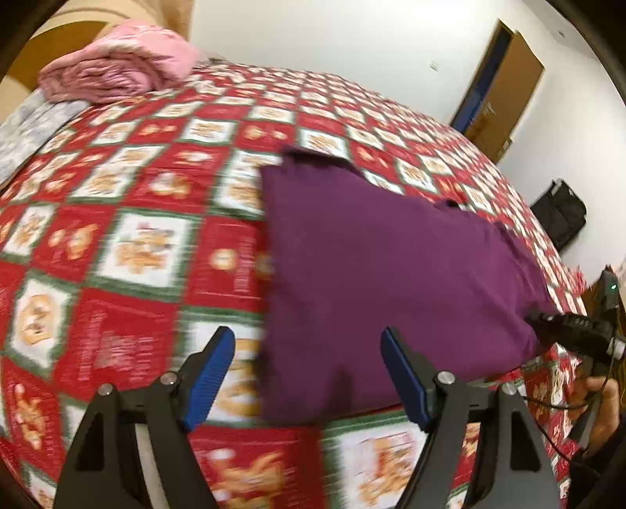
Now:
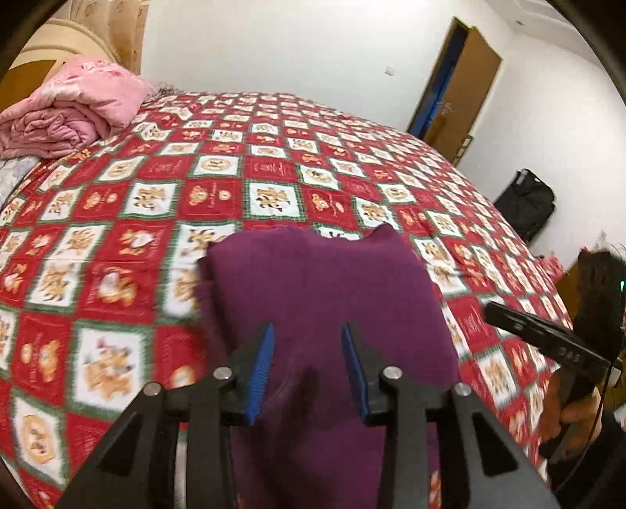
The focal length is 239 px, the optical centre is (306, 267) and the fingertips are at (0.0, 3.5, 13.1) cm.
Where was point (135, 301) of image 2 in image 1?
[188, 196]
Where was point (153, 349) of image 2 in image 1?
[199, 233]
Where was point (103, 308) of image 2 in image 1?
[153, 199]
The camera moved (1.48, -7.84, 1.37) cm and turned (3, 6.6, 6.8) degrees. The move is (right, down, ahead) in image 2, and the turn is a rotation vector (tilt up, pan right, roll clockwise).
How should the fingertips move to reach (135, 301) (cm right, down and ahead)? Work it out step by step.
Match in image 1: (188, 196)
Lens distortion: too large to triangulate
Depth ≈ 18.8 cm
Right of the camera ≈ -16.5 cm
Down from the camera ≈ 3.4 cm
Offset = (right, down, depth) − fingertips = (-16.5, 3.4, 18.8) − (0.0, 3.5, 13.1) = (-16.5, -0.1, 5.7) cm
Between the fingers? no
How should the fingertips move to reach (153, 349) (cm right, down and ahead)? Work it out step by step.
Match in image 1: (199, 233)
Lens distortion: too large to triangulate
Depth ≈ 16.7 cm
Right of the camera ≈ -13.2 cm
Down from the camera ≈ 7.1 cm
Offset = (right, down, depth) − fingertips = (-13.2, 7.1, 16.7) − (0.0, 3.5, 13.1) = (-13.2, 3.6, 3.6) cm
Between the fingers? no
